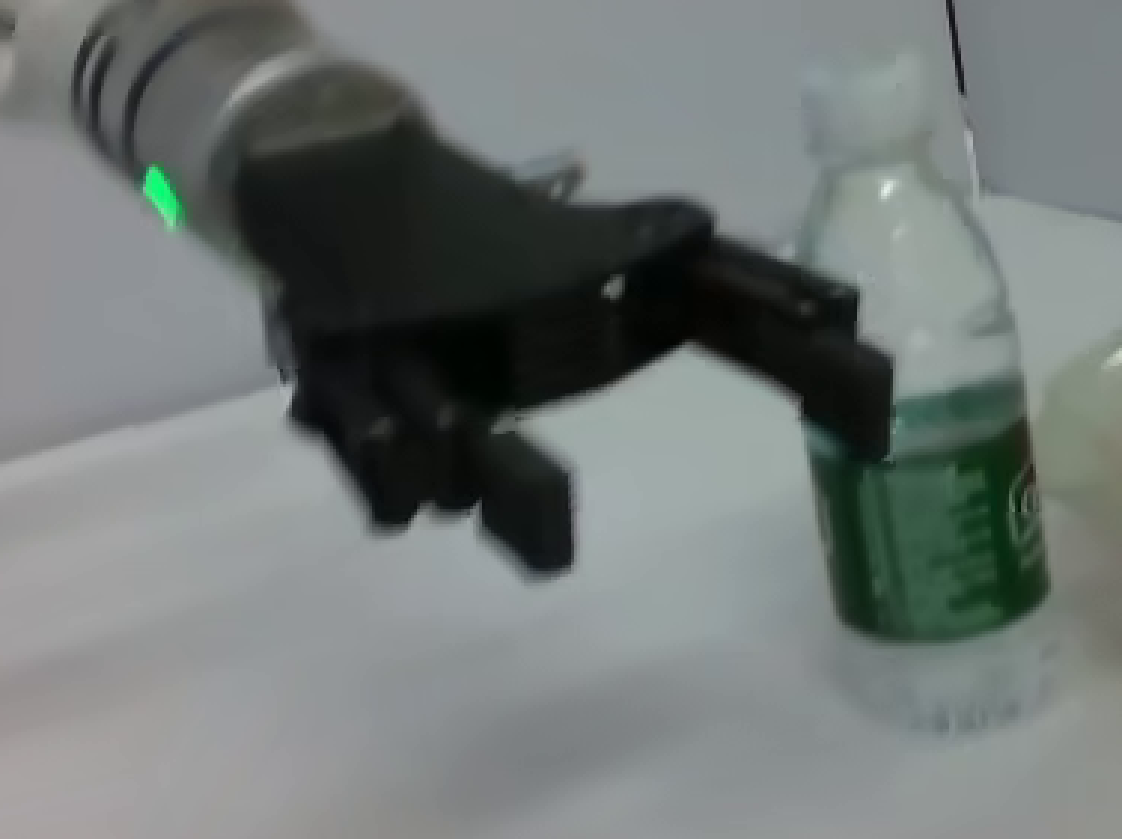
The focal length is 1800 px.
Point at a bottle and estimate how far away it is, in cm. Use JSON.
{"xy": [933, 534], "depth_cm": 45.4}
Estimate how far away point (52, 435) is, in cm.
86.6
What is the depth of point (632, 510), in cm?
66.5
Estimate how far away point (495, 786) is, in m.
0.489
